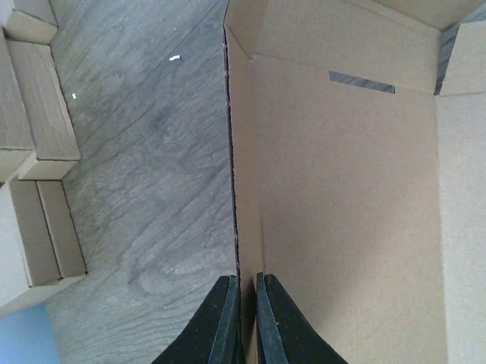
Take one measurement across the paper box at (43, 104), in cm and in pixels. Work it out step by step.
Real size ≈ 19.2 cm
Edge pixels: (40, 44), (48, 179)
Size in the image = √((48 − 40)² + (179 − 44)²) = 135 px
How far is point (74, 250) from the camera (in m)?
0.384
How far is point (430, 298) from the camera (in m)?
0.191
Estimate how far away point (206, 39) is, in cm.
27.8
